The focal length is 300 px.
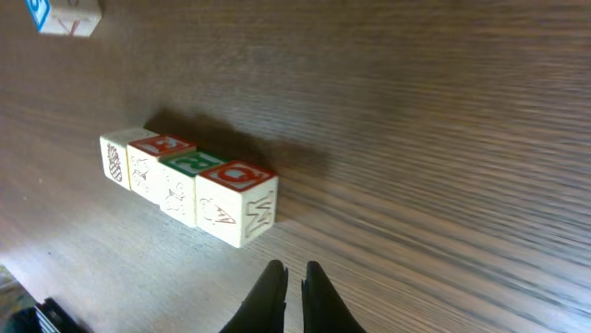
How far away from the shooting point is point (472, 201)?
0.359 ft

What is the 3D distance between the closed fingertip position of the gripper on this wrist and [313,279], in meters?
0.02

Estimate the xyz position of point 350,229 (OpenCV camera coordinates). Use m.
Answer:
(0.027, 0.030, 0.142)

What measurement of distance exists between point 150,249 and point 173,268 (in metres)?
0.03

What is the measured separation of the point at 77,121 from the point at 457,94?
1.016ft

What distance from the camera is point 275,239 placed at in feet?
0.56

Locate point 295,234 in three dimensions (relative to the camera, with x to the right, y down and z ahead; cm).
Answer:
(0.1, 3.7, 16.2)

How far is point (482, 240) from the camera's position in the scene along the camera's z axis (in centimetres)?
11.1

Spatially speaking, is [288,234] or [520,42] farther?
[288,234]

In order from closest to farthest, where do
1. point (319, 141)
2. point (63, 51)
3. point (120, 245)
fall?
point (319, 141)
point (63, 51)
point (120, 245)

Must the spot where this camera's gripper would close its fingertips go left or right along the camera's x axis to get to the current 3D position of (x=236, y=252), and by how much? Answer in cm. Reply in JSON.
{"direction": "left", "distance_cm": 3.6}

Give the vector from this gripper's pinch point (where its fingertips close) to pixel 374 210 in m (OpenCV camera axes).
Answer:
(0.036, -0.015, 0.037)

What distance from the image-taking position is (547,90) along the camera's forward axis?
9.0 centimetres

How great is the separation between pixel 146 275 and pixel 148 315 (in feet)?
0.18

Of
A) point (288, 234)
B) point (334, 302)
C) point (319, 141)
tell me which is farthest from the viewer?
point (288, 234)

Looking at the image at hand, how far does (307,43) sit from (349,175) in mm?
60

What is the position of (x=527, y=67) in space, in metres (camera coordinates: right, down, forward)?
(0.072, -0.030, 0.091)

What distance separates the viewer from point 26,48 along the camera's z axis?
0.968ft

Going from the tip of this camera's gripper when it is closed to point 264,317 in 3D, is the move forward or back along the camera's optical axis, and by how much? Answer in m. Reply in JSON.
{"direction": "back", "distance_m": 0.035}

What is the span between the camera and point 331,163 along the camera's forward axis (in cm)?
13.8

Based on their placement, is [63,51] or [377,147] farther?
[63,51]

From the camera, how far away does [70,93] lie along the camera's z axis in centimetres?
26.8

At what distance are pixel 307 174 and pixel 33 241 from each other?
0.55m

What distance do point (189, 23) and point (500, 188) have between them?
0.17m

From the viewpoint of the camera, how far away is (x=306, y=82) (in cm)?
13.5

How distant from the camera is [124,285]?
313 mm

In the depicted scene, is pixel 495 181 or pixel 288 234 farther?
pixel 288 234
